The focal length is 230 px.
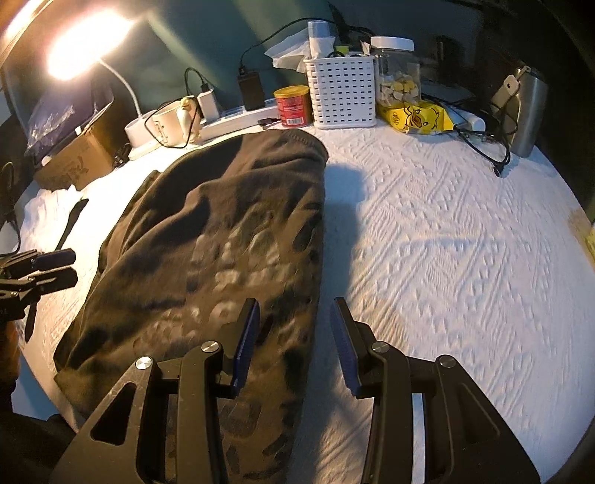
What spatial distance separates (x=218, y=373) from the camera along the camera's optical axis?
0.068 metres

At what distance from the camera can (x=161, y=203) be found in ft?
0.654

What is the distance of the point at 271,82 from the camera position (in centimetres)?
34.2

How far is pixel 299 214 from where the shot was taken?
17.7 cm

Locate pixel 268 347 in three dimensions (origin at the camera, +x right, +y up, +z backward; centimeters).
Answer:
(-1.6, -6.3, -12.9)

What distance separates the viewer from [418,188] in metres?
0.210

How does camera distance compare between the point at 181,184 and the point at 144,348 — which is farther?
the point at 181,184

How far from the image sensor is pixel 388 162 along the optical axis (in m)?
0.243

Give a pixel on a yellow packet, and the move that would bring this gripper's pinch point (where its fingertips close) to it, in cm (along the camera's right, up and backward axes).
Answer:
(416, 117), offset (16.9, 21.2, -12.4)

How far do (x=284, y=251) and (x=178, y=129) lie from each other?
1.223 feet

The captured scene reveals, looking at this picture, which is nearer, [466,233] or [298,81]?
[466,233]

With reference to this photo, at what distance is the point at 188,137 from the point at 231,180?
24.2cm

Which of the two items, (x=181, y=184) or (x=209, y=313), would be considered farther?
(x=181, y=184)

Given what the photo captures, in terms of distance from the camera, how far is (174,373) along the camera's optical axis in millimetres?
63

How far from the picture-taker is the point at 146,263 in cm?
16.7

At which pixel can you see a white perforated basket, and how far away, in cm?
[342, 93], 26.8 cm

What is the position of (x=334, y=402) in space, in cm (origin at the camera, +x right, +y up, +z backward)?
(2.4, -9.7, -11.4)

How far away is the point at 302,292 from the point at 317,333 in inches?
1.17

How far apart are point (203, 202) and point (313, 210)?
0.324ft
